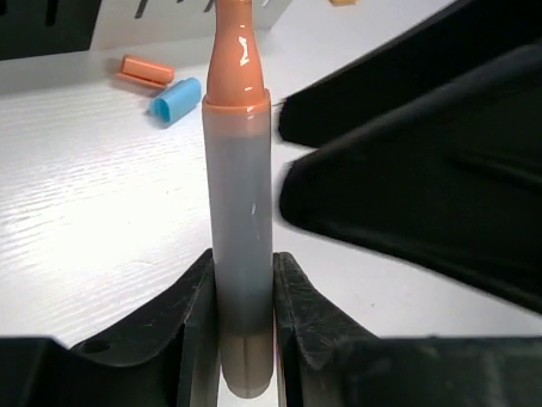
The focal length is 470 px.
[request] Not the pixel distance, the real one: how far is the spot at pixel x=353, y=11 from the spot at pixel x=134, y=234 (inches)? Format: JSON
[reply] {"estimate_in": 14.7}
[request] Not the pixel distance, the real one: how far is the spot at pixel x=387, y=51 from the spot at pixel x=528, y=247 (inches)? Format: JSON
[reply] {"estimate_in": 2.7}
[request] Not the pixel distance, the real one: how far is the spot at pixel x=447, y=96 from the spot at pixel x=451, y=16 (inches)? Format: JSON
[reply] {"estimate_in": 2.2}
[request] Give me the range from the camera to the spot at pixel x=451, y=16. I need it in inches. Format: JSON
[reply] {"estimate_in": 5.0}
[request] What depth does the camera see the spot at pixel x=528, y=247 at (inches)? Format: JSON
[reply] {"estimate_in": 3.6}
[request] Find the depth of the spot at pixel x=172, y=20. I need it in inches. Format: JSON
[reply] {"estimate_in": 14.8}
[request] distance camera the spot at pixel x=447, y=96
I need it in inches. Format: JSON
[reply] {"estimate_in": 3.3}
